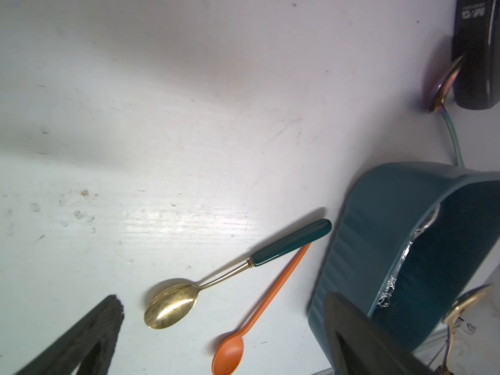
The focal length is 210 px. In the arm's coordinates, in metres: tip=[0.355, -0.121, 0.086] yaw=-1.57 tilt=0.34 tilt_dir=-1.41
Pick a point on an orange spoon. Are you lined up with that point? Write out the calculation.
Orange spoon: pixel (229, 354)
Where the gripper would land: (192, 215)
Error right in the image: about 0.030 m
Error up in the image: about -0.183 m
Image right, in the arm's axes = (cos(yaw), sin(yaw)) = (cos(-1.57), sin(-1.57)) = (0.001, -1.000)
Image up, in the arm's axes = (-sin(yaw), cos(yaw)) = (1.000, 0.001)
Move = error right * image right + error up * image up = 0.030 * (0.001, -1.000) + (-0.183) * (1.000, 0.001) = (-0.183, -0.030) m
New position = tip + move = (0.355, -0.121) + (-0.183, -0.030) = (0.172, -0.151) m
Length of the move = sqrt((-0.183)^2 + (-0.030)^2) = 0.185 m
Lined up (within 0.02 m)? 0.185 >= 0.02, so no
